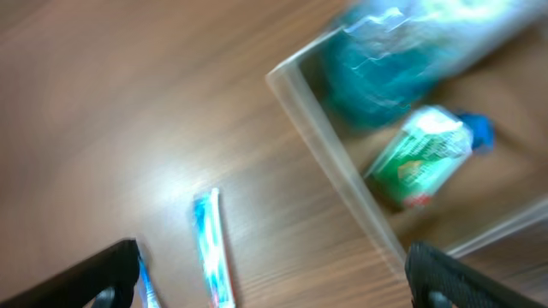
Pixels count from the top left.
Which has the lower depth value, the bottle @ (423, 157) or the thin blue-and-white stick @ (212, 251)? the bottle
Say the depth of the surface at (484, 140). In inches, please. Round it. about 11 in
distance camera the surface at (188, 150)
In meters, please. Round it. about 0.35 m
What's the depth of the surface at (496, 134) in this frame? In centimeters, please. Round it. about 27 cm
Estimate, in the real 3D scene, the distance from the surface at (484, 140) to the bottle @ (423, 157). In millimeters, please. about 73 mm
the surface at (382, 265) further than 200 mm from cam yes
